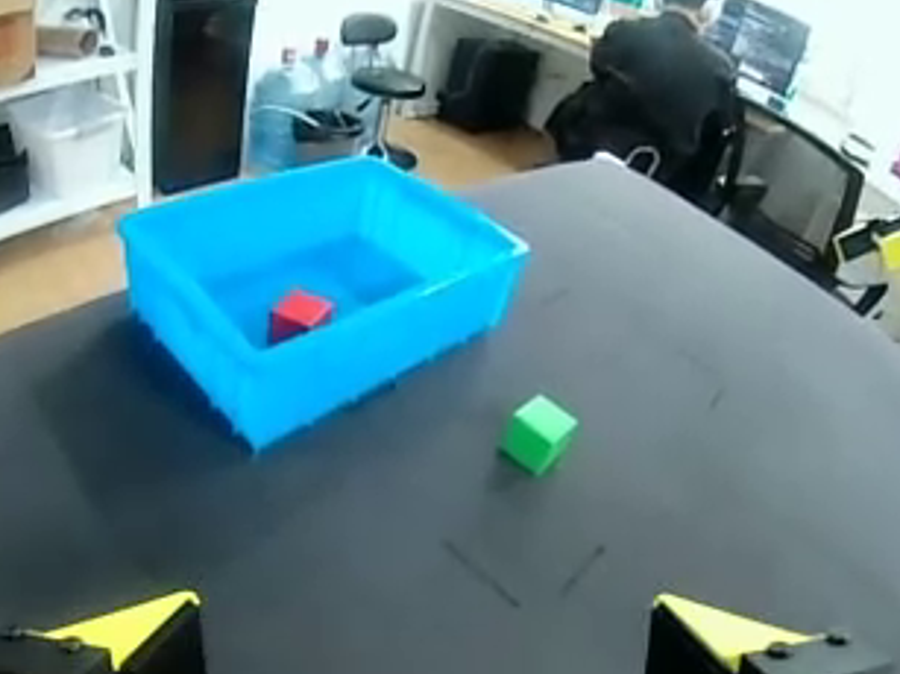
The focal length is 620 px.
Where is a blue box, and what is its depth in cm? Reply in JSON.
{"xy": [230, 382], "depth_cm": 31.3}
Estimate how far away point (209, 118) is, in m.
1.866
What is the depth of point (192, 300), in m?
0.305
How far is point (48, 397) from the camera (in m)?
0.324
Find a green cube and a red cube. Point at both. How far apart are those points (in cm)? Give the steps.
Green cube: at (537, 435), depth ≈ 34.5 cm
Red cube: at (300, 309), depth ≈ 37.3 cm
Difference across the image ≈ 15.9 cm
Depth difference = 37.3 − 34.5 = 2.8 cm
Total distance = √(difference across the image² + depth difference²) = √(15.9² + 2.8²) = 16.1 cm
